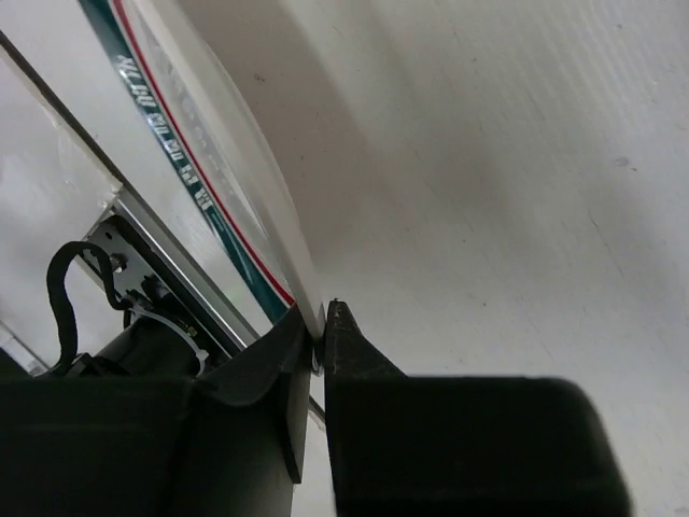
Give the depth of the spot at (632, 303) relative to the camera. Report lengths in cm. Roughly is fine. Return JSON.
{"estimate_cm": 16}

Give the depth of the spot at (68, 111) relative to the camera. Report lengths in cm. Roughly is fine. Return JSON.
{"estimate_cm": 26}

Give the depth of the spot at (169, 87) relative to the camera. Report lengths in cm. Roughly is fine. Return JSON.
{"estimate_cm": 18}

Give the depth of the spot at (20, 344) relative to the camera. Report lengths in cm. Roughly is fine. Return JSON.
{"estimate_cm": 60}

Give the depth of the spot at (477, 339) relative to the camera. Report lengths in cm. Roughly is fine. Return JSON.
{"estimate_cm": 21}

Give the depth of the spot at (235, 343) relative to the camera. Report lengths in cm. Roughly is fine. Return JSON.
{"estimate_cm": 32}

